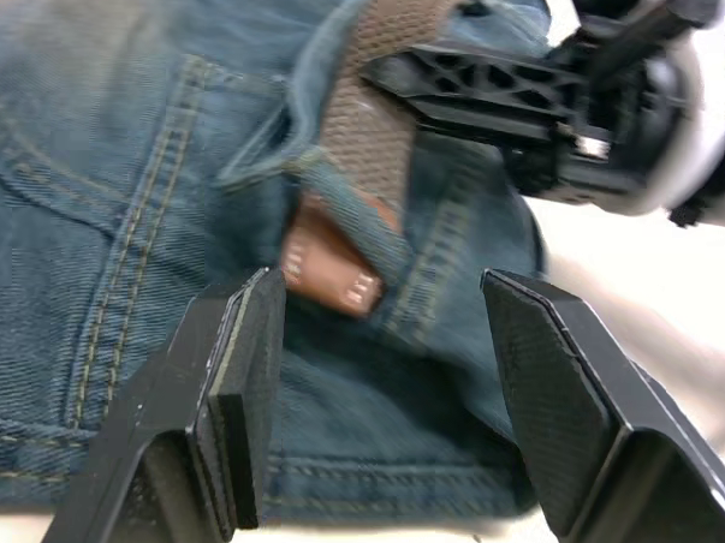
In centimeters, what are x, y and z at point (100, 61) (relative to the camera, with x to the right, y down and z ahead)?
(-8.6, -6.9, 15.2)

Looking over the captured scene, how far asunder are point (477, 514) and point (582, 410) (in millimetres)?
86

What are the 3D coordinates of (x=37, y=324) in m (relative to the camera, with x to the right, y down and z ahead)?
(-0.077, 0.013, 0.111)

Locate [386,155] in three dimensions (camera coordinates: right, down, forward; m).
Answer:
(0.007, -0.037, 0.149)

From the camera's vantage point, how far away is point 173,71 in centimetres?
16.3

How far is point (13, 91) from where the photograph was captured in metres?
0.13

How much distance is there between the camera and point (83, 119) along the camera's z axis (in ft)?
0.45

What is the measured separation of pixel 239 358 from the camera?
6.3 centimetres

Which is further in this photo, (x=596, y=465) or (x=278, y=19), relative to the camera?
(x=278, y=19)

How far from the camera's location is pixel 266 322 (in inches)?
2.99

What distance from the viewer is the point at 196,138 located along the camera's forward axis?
15.0cm

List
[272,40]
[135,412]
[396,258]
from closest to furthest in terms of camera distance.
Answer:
1. [135,412]
2. [396,258]
3. [272,40]

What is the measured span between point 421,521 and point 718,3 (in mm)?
156

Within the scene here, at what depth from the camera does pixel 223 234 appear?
137 mm

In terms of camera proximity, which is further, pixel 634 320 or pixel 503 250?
pixel 634 320

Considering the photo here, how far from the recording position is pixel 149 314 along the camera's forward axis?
12.0 centimetres

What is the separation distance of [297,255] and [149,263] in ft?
0.13

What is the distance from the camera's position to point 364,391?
0.441 feet

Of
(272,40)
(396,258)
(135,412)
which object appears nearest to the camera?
(135,412)

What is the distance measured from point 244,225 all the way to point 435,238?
59 mm

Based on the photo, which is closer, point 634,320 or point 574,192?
point 574,192

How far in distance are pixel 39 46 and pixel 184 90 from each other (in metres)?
0.04

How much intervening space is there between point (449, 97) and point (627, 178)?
6.5 cm
